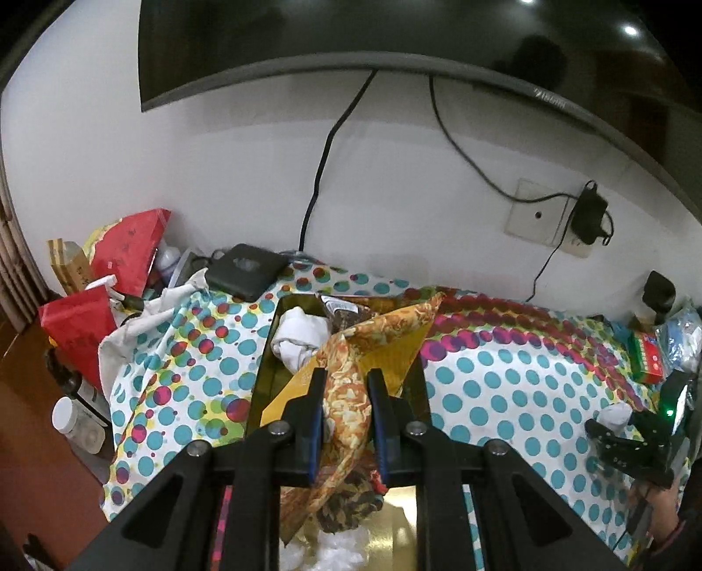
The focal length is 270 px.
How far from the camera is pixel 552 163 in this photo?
243 millimetres

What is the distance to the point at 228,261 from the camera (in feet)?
1.351

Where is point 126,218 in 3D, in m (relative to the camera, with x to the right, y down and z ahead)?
(-0.472, -0.181, 0.414)

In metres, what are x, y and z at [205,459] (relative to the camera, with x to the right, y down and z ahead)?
(-0.041, 0.045, 0.061)

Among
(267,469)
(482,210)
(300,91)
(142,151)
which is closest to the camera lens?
(267,469)

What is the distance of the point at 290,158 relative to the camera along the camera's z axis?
341 mm

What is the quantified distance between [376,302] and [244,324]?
7.14 inches

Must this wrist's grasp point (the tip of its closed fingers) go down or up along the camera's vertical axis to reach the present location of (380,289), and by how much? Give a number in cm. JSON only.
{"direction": "up", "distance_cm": 5.6}

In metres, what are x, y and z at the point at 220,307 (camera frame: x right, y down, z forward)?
(-0.184, 0.006, 0.365)

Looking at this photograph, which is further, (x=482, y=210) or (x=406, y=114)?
(x=482, y=210)

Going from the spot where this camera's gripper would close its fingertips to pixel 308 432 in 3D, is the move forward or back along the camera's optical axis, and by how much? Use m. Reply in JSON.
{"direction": "back", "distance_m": 0.052}

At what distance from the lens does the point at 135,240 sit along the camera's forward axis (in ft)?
1.268

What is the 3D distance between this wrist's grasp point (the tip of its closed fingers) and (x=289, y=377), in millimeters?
180

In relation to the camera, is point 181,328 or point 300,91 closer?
point 300,91

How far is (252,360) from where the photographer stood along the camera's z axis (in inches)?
12.24

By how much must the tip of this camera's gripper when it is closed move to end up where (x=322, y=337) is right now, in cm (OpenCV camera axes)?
(-2.4, 0.1, 15.0)

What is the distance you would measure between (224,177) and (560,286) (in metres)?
0.601

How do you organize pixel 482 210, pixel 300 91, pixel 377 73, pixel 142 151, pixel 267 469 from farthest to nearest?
pixel 142 151, pixel 482 210, pixel 300 91, pixel 377 73, pixel 267 469

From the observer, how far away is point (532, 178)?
0.269m

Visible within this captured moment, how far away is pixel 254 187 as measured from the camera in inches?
15.05

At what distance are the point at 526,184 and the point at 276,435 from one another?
389 millimetres

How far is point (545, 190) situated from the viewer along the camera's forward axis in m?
0.271

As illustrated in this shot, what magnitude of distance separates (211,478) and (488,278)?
1.440ft

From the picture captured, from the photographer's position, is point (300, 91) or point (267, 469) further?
point (300, 91)

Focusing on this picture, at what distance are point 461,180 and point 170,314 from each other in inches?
17.92

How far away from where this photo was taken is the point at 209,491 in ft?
0.182

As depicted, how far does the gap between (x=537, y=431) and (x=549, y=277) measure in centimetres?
25.5
